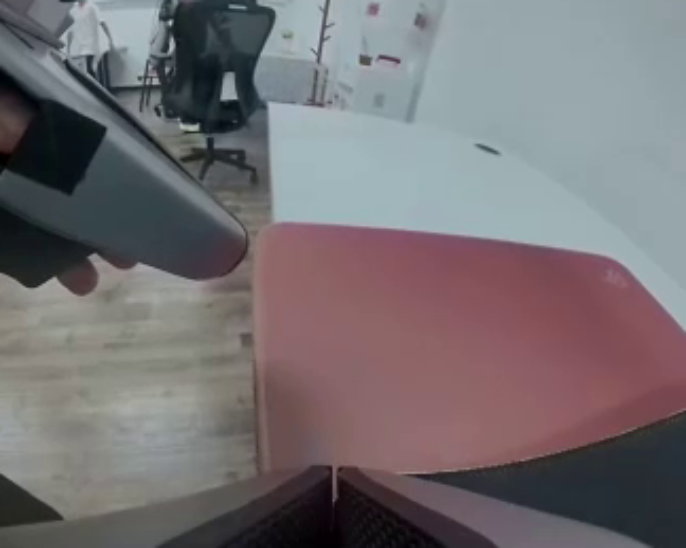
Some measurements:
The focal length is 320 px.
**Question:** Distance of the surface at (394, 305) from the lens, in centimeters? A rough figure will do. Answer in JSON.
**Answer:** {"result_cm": 20}

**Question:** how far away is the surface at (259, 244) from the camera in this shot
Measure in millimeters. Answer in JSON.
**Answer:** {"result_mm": 224}

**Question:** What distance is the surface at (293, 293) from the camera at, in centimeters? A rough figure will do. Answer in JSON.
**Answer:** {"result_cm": 19}

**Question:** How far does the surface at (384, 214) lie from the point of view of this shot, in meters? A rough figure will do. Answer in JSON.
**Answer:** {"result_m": 0.31}

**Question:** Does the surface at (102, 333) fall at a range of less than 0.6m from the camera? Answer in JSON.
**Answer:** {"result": false}

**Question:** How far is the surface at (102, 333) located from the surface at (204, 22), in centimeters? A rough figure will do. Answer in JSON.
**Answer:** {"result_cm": 155}

